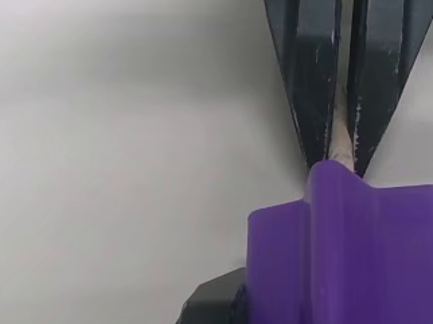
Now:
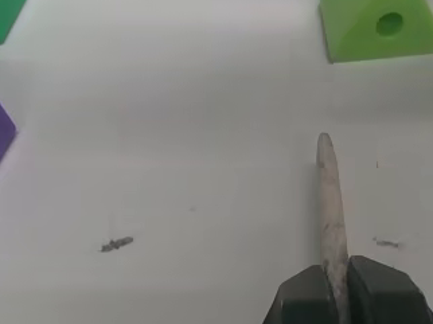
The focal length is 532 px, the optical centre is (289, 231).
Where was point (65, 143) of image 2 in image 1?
out of view
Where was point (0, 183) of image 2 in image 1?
out of view
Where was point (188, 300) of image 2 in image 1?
out of view
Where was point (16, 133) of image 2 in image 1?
out of view
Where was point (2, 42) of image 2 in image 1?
out of view
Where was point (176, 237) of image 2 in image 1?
out of view
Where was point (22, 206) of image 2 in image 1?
out of view
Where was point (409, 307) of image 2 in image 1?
on the gripper
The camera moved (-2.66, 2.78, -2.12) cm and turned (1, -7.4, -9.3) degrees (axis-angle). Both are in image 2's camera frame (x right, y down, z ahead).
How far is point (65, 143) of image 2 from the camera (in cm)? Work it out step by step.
Match in image 1: out of view, so can't triangulate
Depth by eye ≈ 13.7 cm
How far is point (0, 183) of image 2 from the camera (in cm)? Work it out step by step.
Match in image 1: out of view, so can't triangulate
Depth by eye ≈ 13.1 cm
